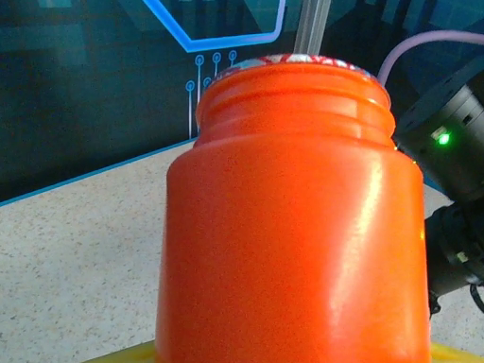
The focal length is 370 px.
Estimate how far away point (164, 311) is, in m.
0.06
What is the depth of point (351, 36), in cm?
69.9
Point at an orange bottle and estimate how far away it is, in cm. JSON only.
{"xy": [293, 336], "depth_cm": 5.2}
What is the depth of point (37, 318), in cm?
34.3
